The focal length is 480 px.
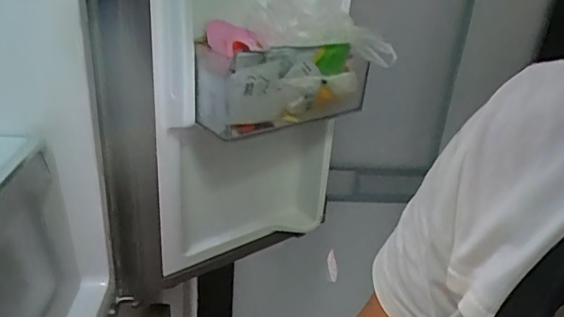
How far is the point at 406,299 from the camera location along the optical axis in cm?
31.5

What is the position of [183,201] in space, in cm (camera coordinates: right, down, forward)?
(-14.3, 6.3, 69.4)

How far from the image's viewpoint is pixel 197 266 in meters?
0.726

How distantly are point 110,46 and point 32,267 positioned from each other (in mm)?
289

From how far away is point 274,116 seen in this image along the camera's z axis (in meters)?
0.566

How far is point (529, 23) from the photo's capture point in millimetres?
954

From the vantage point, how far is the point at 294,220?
0.814 meters

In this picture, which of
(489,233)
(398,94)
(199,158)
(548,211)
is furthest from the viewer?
(398,94)

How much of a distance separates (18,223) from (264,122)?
29.2 cm

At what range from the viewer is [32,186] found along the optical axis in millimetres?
530

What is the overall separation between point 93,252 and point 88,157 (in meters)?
0.144

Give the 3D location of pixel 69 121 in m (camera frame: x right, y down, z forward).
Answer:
(-0.275, -0.048, 0.617)

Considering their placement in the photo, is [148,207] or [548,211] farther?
[148,207]

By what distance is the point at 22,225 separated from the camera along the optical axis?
528 mm

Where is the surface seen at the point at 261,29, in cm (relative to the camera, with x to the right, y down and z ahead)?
(-2.6, -16.5, 61.2)

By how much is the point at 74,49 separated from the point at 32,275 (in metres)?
0.293

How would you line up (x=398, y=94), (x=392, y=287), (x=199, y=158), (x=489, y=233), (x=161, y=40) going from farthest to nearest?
(x=398, y=94)
(x=199, y=158)
(x=161, y=40)
(x=392, y=287)
(x=489, y=233)

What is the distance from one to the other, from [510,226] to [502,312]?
0.136ft

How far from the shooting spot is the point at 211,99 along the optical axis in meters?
0.531

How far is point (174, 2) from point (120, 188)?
0.249m

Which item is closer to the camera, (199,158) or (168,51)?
(168,51)

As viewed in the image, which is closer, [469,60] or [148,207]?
[148,207]

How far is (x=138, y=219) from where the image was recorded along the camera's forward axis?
2.245 ft
